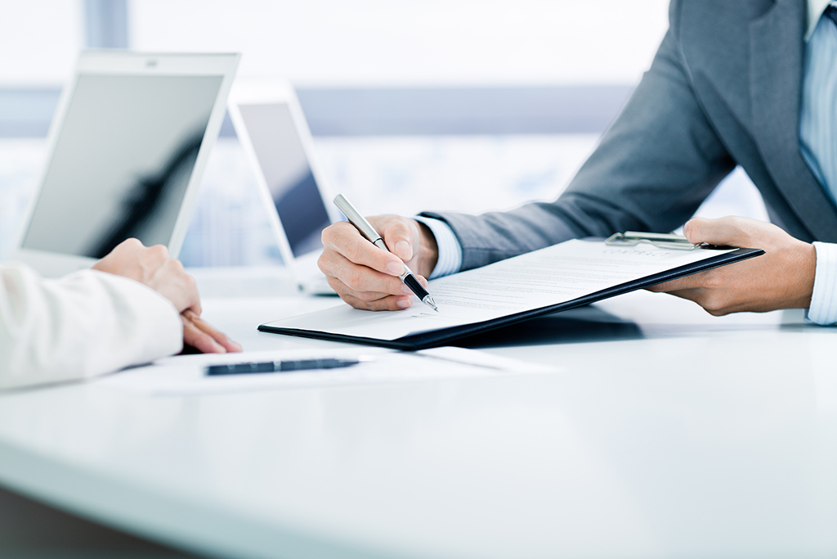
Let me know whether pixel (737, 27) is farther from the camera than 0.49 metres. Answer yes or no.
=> yes
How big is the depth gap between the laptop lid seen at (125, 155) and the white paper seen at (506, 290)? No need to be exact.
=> 0.23 metres
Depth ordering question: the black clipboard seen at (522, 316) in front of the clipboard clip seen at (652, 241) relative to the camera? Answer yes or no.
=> yes
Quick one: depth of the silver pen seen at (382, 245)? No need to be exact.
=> 0.69 metres
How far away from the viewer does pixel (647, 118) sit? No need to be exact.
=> 1.00 metres
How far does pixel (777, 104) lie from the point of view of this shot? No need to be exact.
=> 0.88 metres
